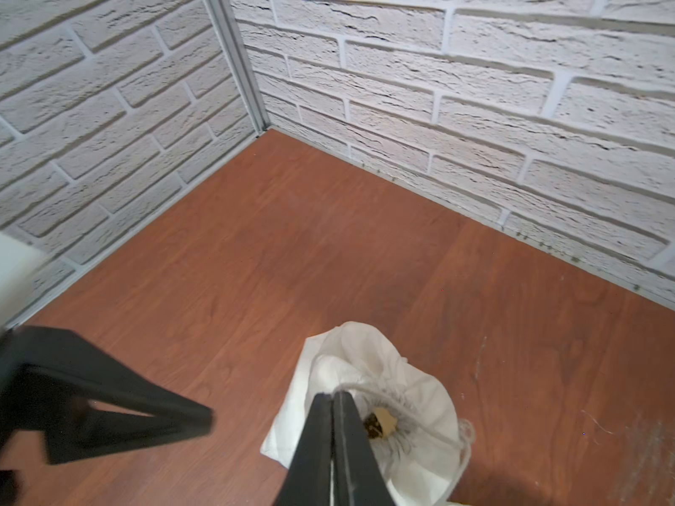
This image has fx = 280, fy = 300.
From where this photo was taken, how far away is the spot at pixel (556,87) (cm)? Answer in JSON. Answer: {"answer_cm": 31.1}
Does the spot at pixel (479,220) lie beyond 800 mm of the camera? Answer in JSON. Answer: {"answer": false}
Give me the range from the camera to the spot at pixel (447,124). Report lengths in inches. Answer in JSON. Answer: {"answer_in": 16.5}
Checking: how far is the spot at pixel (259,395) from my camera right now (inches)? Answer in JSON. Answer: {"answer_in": 14.6}
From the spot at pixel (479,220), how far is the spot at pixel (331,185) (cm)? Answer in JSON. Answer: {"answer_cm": 27.9}
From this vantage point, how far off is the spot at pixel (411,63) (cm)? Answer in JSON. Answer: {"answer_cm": 39.5}
